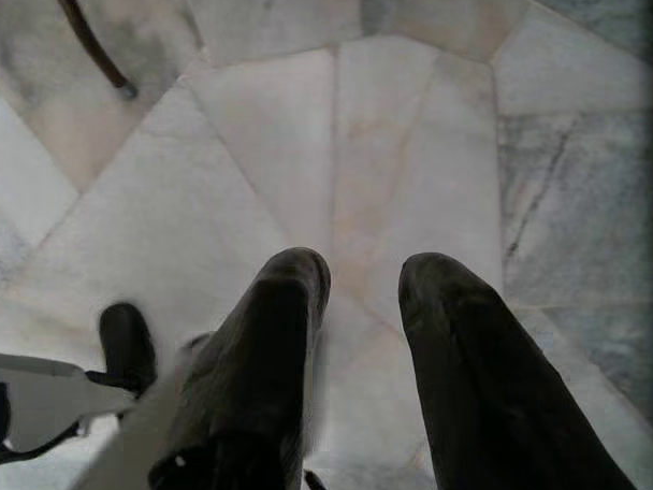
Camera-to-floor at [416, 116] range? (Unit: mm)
631
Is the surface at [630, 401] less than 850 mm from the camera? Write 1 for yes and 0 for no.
1
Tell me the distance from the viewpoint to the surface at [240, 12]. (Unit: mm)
634
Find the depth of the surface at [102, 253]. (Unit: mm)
634
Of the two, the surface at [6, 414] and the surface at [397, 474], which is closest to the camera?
surface at [6, 414]
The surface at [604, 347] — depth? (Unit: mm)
609
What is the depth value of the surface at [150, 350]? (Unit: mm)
613
